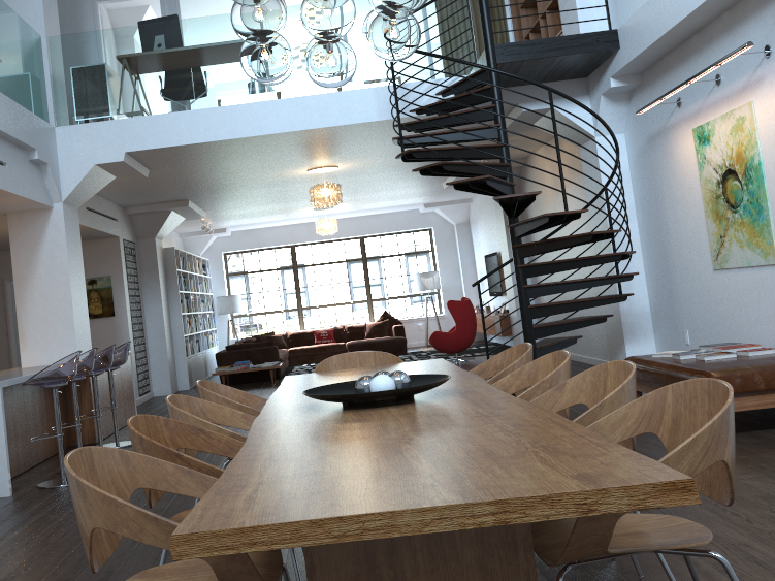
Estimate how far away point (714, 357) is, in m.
6.476
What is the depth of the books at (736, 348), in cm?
678.6
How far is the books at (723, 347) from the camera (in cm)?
710.3
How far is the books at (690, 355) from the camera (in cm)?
675.8
